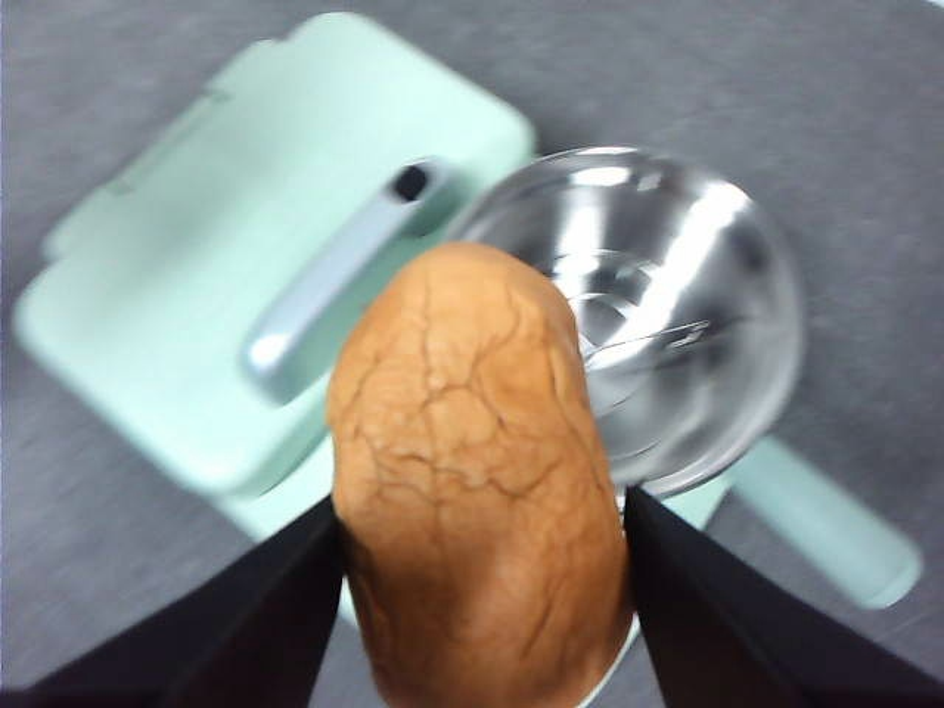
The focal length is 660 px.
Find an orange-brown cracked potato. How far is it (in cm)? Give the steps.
Position in the image: (477, 509)
Edges: (339, 514), (603, 453)
Size in pixels = √((603 - 339)² + (514 - 453)²) = 271 px
True size ≈ 4.6 cm
Depth = focal length × true size / size in pixels = 660 × 4.6 / 271 = 11.2 cm
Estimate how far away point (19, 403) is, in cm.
41.3
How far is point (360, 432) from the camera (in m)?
0.11
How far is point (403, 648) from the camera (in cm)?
10.6
